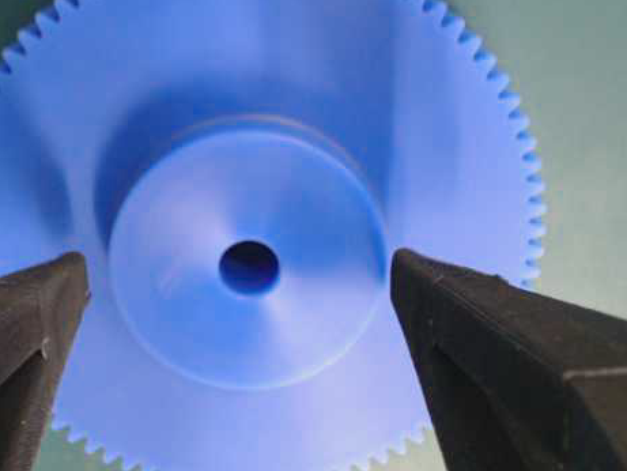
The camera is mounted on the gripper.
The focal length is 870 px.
<question>If you stretched a string from the surface at 120,17 straight to the surface at 548,19, how long would it be?
(A) 18.8cm (B) 39.3cm (C) 9.0cm</question>
<answer>C</answer>
<question>Let me know the depth of the surface at 120,17.
(A) 16.8cm (B) 11.8cm (C) 23.8cm</question>
<answer>A</answer>
<question>need distance the surface at 41,271 to the surface at 26,343</question>
<answer>1.7cm</answer>
<question>distance camera the surface at 522,34
(A) 18.7cm (B) 142.8cm (C) 36.8cm (D) 72.5cm</question>
<answer>A</answer>
